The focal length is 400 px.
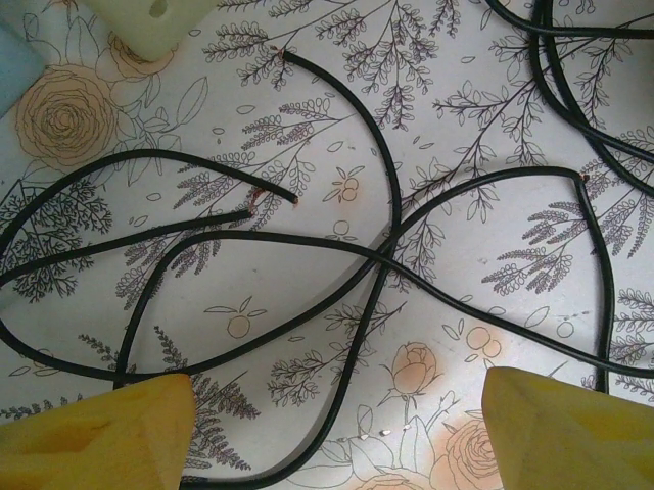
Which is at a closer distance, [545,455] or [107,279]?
[545,455]

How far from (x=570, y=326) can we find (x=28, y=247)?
203 millimetres

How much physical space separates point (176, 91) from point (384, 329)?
11.9cm

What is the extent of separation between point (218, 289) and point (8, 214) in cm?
8.5

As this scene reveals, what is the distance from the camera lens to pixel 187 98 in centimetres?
15.1

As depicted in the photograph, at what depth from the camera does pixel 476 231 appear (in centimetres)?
14.7

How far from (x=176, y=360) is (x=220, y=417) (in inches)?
1.02

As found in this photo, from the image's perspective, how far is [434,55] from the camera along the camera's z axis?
0.495 ft

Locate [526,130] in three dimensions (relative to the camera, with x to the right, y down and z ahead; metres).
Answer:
(0.074, -0.044, 0.149)

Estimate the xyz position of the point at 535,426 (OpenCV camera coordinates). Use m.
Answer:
(0.037, 0.032, 0.070)

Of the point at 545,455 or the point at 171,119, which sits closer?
the point at 545,455

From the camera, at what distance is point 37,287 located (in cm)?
14.7

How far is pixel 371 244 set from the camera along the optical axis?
0.147 meters

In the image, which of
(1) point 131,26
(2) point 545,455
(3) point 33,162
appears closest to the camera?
(2) point 545,455

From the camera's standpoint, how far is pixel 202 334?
145mm

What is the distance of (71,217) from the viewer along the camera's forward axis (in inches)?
5.83

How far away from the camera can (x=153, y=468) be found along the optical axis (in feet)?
0.247

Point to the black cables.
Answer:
(398, 194)
